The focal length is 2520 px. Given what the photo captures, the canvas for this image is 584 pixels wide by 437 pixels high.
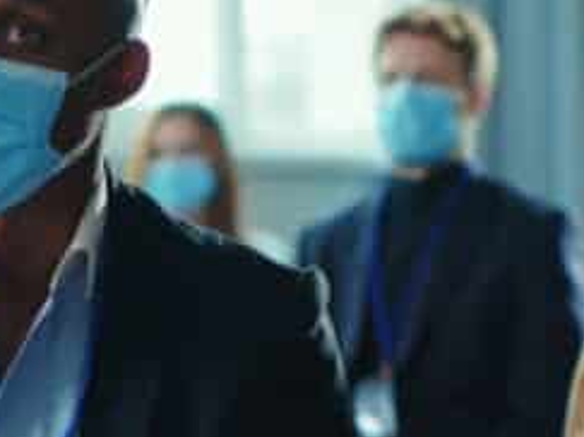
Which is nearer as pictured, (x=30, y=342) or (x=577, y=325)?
(x=30, y=342)

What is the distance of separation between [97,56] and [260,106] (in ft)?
19.1

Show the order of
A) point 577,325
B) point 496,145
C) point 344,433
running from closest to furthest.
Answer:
point 344,433, point 577,325, point 496,145

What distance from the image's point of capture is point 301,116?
8.26 metres

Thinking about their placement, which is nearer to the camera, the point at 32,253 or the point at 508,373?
the point at 32,253

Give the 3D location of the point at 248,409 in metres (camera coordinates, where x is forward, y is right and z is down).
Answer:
(2.18, -0.04, 0.16)

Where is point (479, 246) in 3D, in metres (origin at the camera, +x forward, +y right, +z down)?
(4.90, 0.36, 0.05)

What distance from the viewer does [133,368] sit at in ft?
7.23

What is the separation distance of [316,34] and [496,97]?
26.9 inches

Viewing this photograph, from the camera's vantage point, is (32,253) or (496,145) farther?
(496,145)

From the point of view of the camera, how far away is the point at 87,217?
2334 mm

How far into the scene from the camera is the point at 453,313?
4807 mm

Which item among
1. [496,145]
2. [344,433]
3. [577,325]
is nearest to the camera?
[344,433]

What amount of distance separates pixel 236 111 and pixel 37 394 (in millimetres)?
5775

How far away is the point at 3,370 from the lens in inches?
89.6

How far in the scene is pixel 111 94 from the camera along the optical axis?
7.99 ft

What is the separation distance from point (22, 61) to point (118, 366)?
0.33 metres

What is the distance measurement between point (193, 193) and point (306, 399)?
315cm

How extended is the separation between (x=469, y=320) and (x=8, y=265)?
2.47 meters

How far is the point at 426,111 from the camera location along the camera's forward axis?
17.1ft

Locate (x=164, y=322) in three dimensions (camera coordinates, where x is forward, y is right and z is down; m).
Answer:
(2.23, -0.11, 0.09)

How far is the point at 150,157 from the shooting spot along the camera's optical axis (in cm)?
544

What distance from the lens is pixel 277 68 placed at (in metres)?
8.21
